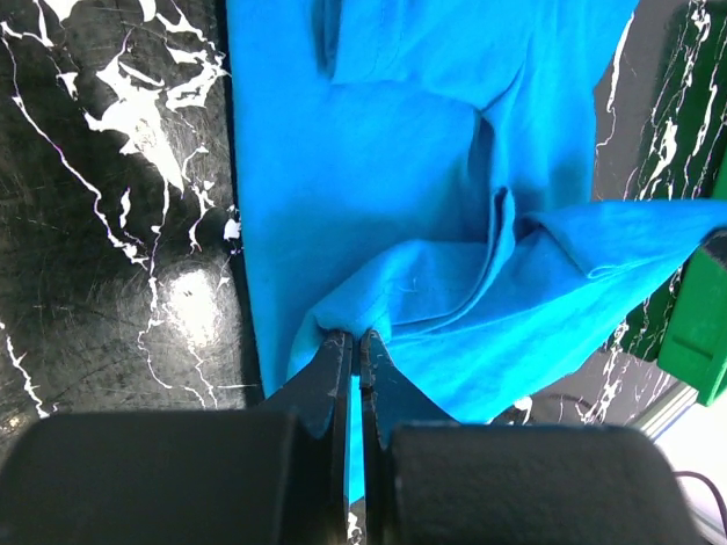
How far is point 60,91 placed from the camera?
0.121 metres

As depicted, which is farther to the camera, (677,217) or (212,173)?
(677,217)

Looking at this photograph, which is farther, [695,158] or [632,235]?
[695,158]

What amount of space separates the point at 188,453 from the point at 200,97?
134 mm

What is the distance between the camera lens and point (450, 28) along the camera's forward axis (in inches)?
6.66

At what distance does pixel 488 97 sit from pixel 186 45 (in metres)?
0.121

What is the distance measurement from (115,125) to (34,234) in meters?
0.039

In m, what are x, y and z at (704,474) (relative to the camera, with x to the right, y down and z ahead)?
(0.556, 0.330, 0.725)

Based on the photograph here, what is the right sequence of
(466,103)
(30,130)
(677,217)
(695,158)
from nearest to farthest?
(30,130) → (466,103) → (677,217) → (695,158)

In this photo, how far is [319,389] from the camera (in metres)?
0.089

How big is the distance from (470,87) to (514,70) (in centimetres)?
2.5

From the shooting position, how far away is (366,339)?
126mm

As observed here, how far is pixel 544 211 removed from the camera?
0.226 m

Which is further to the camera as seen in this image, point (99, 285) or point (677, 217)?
point (677, 217)

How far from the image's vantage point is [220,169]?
0.153 meters

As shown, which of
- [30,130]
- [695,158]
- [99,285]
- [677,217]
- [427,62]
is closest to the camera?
[30,130]

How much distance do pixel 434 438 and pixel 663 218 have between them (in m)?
0.227

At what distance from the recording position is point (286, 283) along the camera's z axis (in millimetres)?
176

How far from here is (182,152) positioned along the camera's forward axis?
0.144 metres

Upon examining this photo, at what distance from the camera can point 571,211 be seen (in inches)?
8.27

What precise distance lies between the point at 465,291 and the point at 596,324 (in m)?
0.092

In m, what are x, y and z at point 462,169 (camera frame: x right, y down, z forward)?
(0.044, -0.046, 0.203)

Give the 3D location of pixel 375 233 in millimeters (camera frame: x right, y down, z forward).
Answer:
(5, -16, 190)
